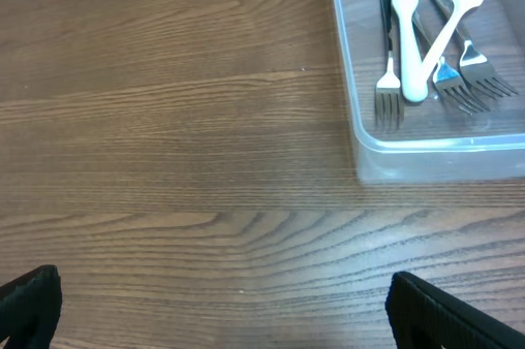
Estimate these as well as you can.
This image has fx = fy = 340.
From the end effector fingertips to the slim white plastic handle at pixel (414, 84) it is 311 millimeters.
